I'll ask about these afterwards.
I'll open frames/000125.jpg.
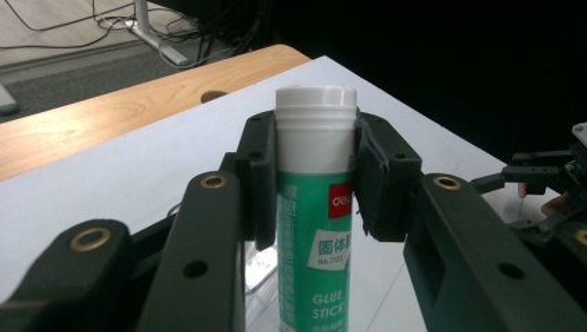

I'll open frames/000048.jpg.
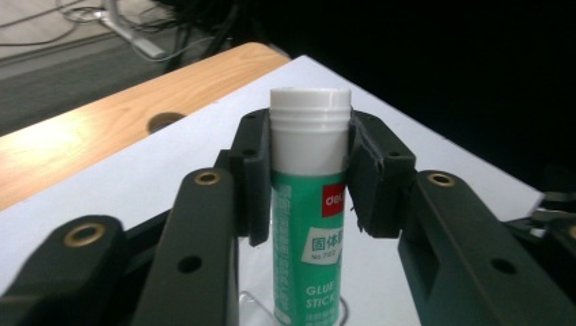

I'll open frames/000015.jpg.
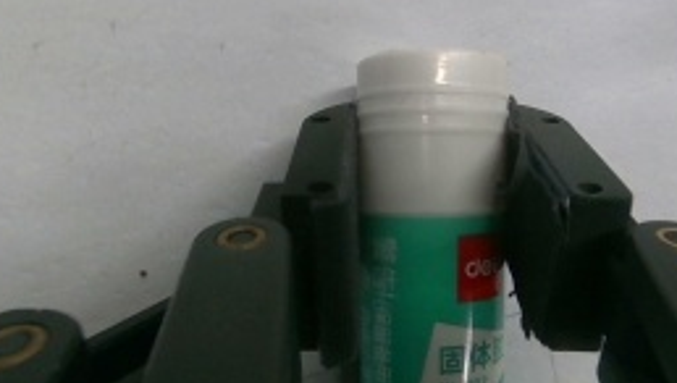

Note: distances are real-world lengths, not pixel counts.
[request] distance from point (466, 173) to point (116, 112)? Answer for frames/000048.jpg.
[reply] I get 43.0 centimetres.
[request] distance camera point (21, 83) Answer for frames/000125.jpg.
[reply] Somewhere near 121.9 centimetres.
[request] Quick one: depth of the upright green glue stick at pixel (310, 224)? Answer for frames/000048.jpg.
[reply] About 9.3 centimetres.
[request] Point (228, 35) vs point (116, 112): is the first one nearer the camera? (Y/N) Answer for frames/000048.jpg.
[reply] N
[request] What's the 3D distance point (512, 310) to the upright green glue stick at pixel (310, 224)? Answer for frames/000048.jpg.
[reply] I'd say 5.6 centimetres.
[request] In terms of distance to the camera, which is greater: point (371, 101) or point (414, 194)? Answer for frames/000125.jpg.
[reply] Point (371, 101) is farther.
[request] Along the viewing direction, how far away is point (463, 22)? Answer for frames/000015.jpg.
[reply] That's 11.2 centimetres.
